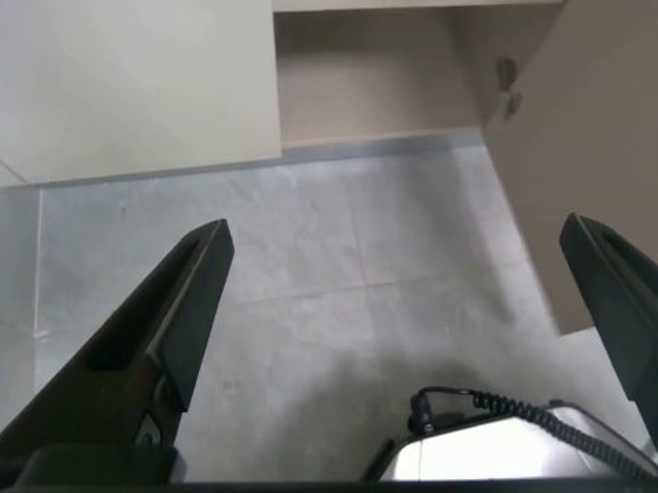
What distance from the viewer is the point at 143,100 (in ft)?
1.889

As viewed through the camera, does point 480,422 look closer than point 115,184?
Yes

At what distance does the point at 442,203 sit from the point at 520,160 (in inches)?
7.91

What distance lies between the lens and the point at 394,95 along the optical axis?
782mm

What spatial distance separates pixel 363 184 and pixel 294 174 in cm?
13.5

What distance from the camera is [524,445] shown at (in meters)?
0.514

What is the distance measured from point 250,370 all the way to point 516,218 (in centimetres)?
51.1

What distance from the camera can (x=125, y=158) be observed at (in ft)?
2.238

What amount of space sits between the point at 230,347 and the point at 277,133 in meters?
0.354

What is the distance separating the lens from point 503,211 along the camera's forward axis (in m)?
0.867

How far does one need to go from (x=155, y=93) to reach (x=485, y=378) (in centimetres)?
67.3

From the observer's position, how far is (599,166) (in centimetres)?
53.3

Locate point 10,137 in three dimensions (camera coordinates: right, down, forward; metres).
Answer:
(-0.405, -0.139, 0.599)

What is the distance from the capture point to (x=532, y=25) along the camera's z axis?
1.991 ft

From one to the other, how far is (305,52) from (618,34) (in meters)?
0.499

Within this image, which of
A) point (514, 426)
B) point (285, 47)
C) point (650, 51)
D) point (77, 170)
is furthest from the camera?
point (285, 47)

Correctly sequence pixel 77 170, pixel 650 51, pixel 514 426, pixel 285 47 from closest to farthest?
pixel 650 51
pixel 514 426
pixel 77 170
pixel 285 47

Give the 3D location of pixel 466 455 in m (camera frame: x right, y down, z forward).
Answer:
(0.163, 0.247, 0.509)

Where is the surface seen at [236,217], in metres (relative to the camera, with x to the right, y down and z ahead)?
(-0.166, -0.053, 0.822)

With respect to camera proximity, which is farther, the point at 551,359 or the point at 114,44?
the point at 551,359

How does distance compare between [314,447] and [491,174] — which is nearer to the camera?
[314,447]

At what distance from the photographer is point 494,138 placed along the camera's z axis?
2.460 ft

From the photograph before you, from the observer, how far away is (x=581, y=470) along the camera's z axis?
1.652 ft
